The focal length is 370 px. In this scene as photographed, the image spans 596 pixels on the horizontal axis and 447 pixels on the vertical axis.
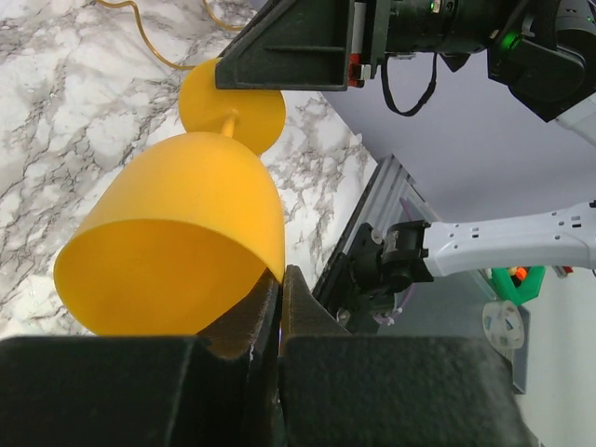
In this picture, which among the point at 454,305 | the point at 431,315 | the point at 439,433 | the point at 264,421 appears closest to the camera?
the point at 439,433

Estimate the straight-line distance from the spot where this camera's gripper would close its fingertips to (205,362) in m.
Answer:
0.109

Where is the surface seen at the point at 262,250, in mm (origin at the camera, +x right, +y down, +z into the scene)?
(-13, 8, 125)

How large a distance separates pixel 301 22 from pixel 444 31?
10.2 centimetres

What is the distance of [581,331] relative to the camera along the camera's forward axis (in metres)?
1.422

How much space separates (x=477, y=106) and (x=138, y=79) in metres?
0.563

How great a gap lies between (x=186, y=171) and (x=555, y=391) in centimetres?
181.6

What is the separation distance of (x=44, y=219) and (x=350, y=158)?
51.1 cm

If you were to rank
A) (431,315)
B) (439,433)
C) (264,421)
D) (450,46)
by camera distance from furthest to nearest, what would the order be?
(431,315)
(450,46)
(264,421)
(439,433)

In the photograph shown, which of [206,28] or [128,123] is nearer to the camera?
[128,123]

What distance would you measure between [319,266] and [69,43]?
433mm

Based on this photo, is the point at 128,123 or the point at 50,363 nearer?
the point at 50,363

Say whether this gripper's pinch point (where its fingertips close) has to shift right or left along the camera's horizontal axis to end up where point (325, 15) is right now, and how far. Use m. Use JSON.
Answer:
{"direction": "right", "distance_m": 0.021}

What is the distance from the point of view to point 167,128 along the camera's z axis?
18.43 inches

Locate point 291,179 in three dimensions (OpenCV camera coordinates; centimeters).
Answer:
(-1.5, -7.8, 58.7)

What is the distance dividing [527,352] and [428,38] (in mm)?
1770

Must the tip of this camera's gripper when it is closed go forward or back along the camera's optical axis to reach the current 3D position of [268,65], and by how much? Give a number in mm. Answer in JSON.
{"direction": "forward", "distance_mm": 71}

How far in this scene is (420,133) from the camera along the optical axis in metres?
0.735

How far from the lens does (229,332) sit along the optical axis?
8.1 centimetres

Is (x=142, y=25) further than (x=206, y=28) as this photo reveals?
No

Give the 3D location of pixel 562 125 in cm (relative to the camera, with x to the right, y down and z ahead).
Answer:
(20.5, -8.0, 28.2)

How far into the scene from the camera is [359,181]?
70.4 cm

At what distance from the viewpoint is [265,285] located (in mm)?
118

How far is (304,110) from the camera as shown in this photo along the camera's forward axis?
659 mm

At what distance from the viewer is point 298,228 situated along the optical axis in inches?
22.28

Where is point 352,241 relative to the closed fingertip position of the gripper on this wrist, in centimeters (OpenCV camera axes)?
(9.6, 0.5, 48.8)

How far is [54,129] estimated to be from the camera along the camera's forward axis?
14.99 inches
